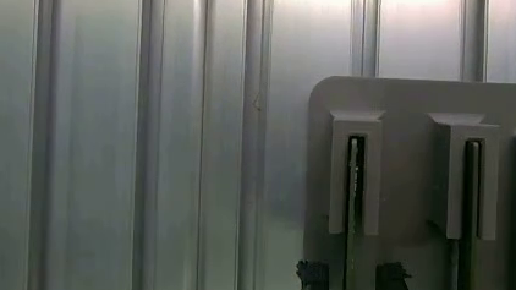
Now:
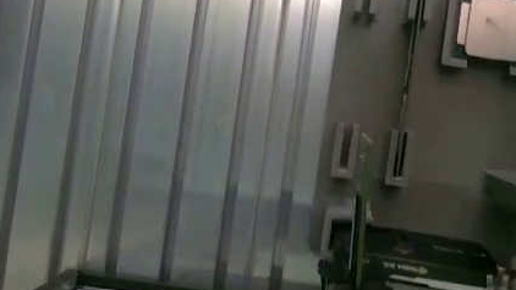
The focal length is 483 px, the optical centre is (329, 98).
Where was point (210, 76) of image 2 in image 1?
out of view
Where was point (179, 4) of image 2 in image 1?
[0, 205]
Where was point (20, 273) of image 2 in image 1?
out of view
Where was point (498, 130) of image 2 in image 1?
out of view
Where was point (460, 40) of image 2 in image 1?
out of view
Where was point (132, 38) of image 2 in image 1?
out of view
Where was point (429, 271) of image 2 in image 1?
out of view
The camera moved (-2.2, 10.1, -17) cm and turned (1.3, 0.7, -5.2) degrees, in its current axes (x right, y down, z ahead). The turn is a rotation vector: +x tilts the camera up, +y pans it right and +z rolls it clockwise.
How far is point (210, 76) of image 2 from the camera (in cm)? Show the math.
In image 1: out of view, so can't triangulate
Estimated depth ≈ 34.7 cm
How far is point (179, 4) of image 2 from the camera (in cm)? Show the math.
In image 1: (0, 205)
Lens distortion: small
Without the rotation = (0, 205) rotated by (-1.3, -0.7, 5.2) degrees = (-19, 187)
Disparity in x = -19 - 179 = -198 px
Pixels from centre = -19 - 329 = -348 px
Depth = (focal length · move right - pixels from centre · move ahead) / disparity = (483 · (-2.2) - (-348) · (-17)) / (-198) = (-1062.6 - 5916) / (-198) = -6978.6 / (-198) = 35.2 cm
